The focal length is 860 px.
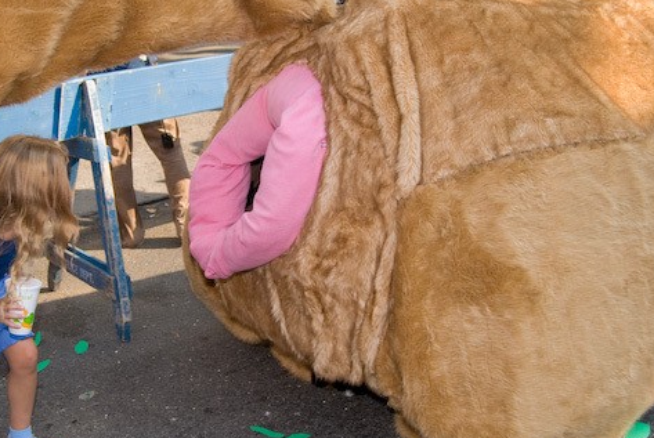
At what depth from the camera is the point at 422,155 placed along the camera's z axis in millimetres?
2597

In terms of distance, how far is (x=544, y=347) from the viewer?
257cm

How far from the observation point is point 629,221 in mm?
2722

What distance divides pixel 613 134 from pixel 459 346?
86cm

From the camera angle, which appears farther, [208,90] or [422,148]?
[208,90]

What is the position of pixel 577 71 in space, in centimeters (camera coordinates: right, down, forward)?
(82, -49, 285)

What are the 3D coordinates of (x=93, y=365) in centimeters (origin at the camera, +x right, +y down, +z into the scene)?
(-107, 67, 388)

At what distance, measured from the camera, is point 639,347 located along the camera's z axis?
2726mm

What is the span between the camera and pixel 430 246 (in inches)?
101

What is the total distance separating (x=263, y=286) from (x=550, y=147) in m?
1.09

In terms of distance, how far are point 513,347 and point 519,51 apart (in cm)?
95

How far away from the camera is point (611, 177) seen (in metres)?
2.72

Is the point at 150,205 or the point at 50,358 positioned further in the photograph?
the point at 150,205

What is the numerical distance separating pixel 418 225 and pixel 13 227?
1.40m

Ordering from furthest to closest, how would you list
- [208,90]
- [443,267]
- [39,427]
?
[208,90], [39,427], [443,267]

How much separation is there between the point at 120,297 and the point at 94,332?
31cm

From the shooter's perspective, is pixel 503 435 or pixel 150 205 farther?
pixel 150 205

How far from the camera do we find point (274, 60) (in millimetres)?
2919

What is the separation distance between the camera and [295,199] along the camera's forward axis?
263cm

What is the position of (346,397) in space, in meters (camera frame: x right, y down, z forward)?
(0.08, 0.73, 3.56)

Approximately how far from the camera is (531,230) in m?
2.59

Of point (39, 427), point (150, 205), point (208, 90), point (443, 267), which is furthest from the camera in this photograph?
point (150, 205)

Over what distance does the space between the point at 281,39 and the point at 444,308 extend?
105 centimetres
